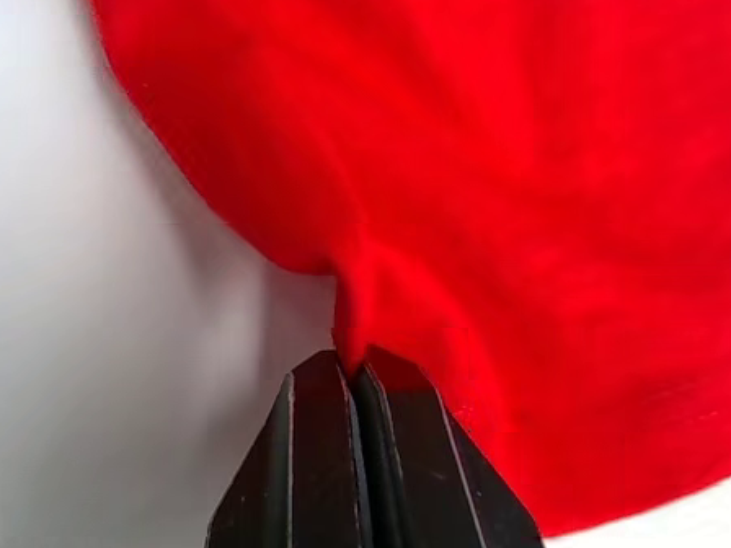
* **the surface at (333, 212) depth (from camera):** 0.107 m
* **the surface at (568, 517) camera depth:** 0.109 m
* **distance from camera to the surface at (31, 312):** 0.112 m
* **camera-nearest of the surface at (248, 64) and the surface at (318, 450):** the surface at (318, 450)
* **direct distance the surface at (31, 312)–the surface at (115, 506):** 0.038 m
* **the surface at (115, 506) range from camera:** 0.104 m
